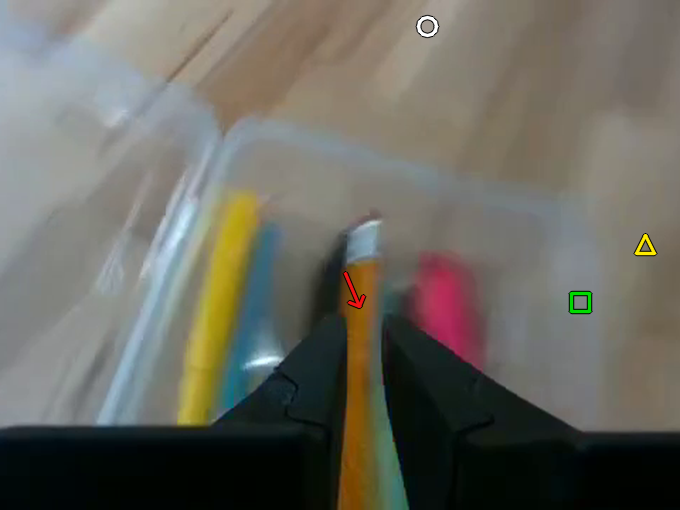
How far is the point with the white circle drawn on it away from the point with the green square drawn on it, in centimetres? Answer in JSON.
{"value_cm": 15.9}
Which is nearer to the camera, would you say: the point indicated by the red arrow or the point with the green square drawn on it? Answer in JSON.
{"value": "point indicated by the red arrow"}
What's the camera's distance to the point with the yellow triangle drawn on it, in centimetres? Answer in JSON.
{"value_cm": 21.5}
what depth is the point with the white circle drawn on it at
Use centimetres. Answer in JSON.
{"value_cm": 24.3}
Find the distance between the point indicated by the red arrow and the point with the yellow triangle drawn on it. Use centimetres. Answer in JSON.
{"value_cm": 14.9}
